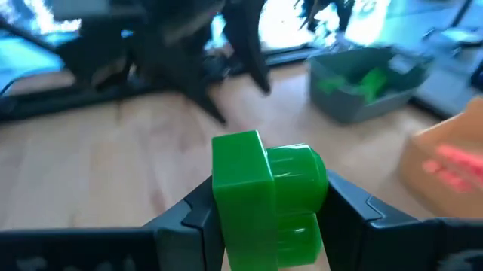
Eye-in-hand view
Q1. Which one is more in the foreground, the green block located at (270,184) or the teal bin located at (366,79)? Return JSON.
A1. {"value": "green block"}

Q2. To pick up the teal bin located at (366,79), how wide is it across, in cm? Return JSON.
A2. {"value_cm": 21.6}

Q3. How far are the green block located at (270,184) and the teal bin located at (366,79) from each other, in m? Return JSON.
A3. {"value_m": 0.505}

